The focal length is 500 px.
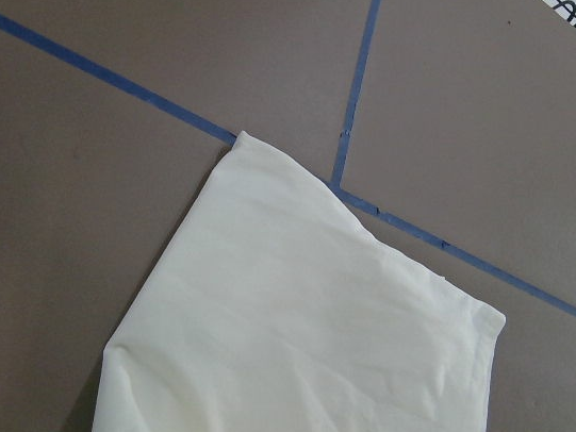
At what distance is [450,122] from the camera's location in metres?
0.53

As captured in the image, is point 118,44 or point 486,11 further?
point 486,11

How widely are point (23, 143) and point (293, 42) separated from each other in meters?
0.25

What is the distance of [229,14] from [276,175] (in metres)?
0.14

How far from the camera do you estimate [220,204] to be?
0.37m

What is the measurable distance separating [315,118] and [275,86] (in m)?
0.04

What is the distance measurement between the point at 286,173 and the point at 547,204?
13.47 inches

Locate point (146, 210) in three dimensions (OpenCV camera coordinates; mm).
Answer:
(-100, -4, 347)

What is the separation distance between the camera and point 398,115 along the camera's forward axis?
0.49 meters

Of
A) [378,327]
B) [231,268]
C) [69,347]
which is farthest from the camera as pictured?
[378,327]

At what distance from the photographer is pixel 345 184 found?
0.44 meters

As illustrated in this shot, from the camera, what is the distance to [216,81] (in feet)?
1.32

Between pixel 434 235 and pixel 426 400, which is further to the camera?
pixel 434 235

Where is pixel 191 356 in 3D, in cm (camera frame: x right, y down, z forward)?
(-6.6, 9.6, 33.1)

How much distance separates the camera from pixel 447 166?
0.51 m

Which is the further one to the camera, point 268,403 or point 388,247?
point 388,247

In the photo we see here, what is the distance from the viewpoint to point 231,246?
0.37 m

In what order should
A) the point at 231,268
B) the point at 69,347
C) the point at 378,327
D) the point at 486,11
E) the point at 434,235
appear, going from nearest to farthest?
the point at 69,347 → the point at 231,268 → the point at 378,327 → the point at 434,235 → the point at 486,11

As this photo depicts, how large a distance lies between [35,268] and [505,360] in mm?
420

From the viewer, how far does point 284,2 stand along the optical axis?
1.505 ft

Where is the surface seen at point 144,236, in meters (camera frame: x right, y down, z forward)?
(-0.100, 0.014, 0.342)

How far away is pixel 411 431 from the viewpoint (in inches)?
15.78
